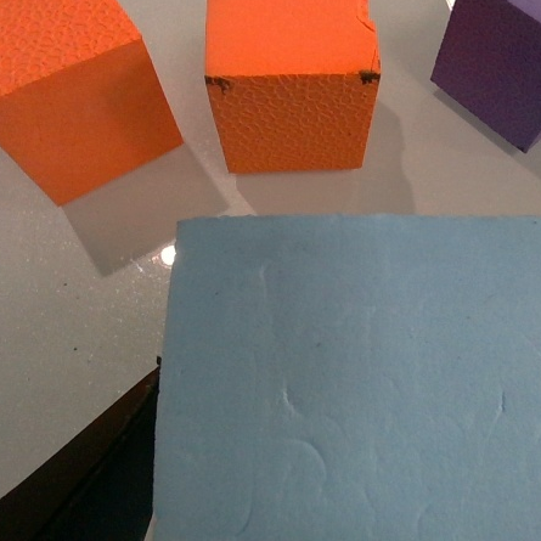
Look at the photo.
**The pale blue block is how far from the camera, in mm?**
66 mm from the camera.

